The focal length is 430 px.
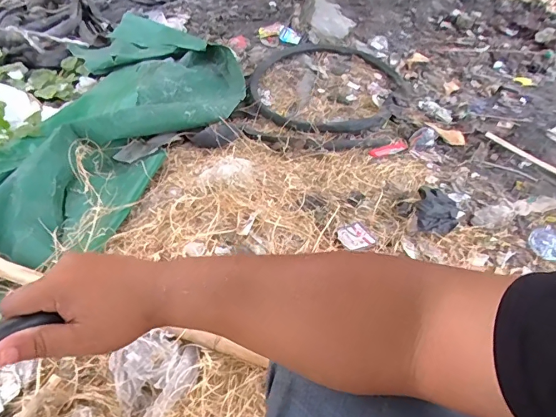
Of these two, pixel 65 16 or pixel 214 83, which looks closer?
pixel 214 83

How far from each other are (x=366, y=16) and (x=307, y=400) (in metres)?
1.990

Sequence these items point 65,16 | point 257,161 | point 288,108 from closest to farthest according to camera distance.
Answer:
point 257,161, point 288,108, point 65,16

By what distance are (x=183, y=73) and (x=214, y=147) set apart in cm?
38.1

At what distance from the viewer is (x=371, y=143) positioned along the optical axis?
125.5 cm

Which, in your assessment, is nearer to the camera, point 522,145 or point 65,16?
point 522,145

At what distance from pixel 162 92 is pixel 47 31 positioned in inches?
27.75

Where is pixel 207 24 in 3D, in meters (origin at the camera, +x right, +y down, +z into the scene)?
(-0.290, -0.754, 1.784)

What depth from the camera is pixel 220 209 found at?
97.3 cm

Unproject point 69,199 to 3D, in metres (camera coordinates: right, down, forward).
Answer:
(-0.489, -0.020, 1.021)

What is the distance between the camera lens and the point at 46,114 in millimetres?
1357

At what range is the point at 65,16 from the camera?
181.8 cm

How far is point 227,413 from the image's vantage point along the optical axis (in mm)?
709

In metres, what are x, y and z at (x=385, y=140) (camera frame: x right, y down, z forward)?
(0.314, -0.200, 1.272)

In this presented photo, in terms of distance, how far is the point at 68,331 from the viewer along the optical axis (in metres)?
0.332

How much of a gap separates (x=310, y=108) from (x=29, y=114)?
2.844 ft

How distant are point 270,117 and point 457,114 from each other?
2.062 feet

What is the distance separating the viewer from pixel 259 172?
1070mm

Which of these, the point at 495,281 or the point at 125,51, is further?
the point at 125,51

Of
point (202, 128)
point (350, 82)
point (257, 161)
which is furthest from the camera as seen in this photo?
point (350, 82)

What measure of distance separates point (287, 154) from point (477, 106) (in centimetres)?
75.7

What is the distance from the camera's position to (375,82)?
5.106ft

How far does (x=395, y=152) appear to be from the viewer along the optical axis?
4.104ft
